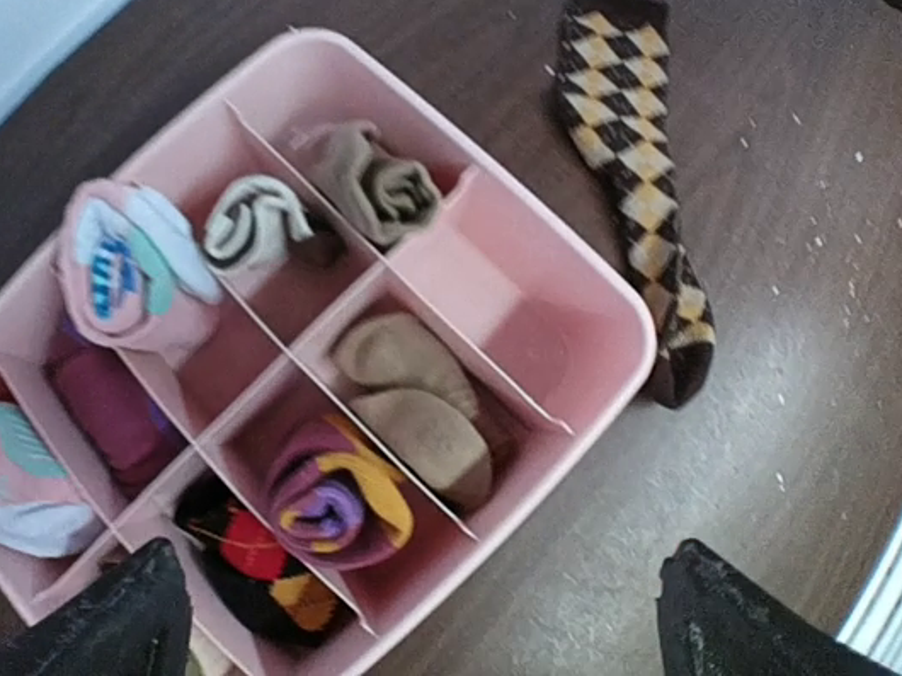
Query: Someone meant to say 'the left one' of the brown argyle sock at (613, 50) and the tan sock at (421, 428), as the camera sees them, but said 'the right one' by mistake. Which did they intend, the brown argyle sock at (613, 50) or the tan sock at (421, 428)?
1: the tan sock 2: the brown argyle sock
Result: 1
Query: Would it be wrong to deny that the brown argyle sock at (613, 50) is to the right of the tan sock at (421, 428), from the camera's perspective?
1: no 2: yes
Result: 2
